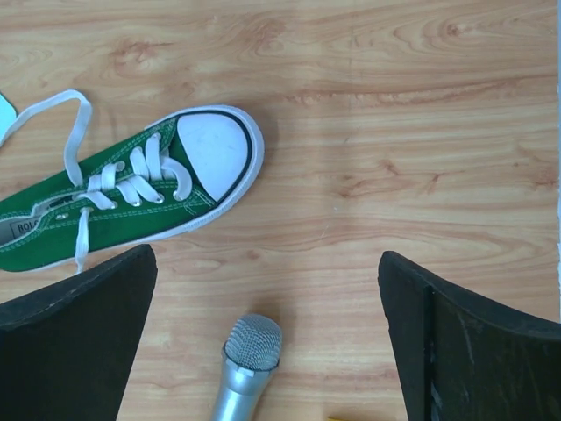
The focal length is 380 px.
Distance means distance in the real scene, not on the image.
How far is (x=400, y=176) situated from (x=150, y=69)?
238mm

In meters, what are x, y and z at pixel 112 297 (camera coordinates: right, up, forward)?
(-0.049, -0.026, 0.110)

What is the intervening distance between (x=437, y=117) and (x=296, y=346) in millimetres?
235

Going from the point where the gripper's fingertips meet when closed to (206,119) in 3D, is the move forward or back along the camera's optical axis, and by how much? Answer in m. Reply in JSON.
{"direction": "forward", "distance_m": 0.140}

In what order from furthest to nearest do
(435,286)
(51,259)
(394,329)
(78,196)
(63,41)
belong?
(63,41), (51,259), (78,196), (394,329), (435,286)

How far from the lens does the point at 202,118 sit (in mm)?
289

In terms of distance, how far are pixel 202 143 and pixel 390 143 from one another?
15.7 centimetres

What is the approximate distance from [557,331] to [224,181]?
25.0cm

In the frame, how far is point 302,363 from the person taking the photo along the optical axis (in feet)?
1.11

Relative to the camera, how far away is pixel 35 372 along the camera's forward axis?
7.6 centimetres

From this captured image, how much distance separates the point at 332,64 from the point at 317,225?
13.9 centimetres

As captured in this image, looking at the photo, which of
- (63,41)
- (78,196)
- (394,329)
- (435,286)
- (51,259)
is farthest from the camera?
(63,41)

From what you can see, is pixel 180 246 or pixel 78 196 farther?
pixel 180 246

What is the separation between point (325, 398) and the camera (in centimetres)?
34.0

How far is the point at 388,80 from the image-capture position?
0.32 m

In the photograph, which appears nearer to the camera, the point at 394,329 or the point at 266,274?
the point at 394,329

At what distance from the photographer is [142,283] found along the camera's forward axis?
0.438ft

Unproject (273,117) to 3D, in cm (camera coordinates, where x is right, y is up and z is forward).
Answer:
(-0.6, 8.0, 32.7)

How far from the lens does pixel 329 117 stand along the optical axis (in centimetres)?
32.4

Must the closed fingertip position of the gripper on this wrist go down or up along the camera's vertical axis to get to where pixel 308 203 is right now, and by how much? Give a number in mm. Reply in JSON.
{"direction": "up", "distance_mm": 23}

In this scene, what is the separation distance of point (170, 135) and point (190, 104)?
0.186 ft

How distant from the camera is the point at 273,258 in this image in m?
0.34

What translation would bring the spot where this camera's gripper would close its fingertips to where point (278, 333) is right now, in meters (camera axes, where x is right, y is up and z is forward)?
(0.004, -0.083, 0.158)

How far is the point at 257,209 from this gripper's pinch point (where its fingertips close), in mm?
185

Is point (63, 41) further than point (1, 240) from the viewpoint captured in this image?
Yes

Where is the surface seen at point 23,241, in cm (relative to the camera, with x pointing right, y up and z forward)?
(-20.0, -2.4, 29.1)

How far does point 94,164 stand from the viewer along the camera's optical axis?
11.66 inches
